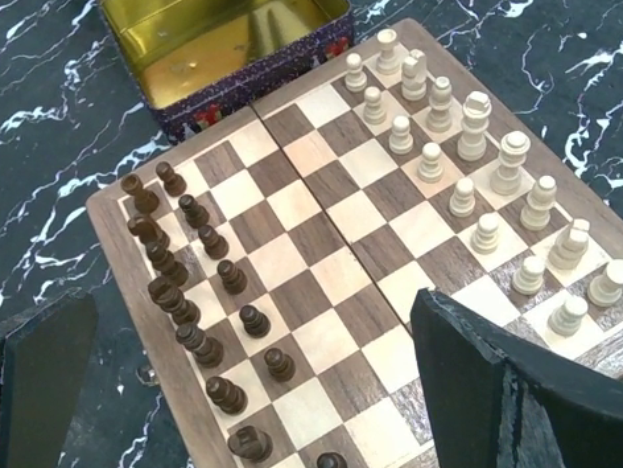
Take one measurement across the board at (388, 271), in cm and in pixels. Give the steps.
Real size ≈ 28.2 cm
Opposite edges: (169, 402), (564, 168)
Apparent size = √((564 − 169)² + (402 − 168)²) = 459 px
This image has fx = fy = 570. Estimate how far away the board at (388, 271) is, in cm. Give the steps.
Depth = focal length × real size ÷ apparent size = 570 × 28.2 ÷ 459 = 35.0 cm
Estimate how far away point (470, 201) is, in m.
0.35
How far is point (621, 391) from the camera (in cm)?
8.0
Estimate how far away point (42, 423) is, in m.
0.12
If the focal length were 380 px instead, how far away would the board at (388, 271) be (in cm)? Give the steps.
Depth = focal length × real size ÷ apparent size = 380 × 28.2 ÷ 459 = 23.3 cm
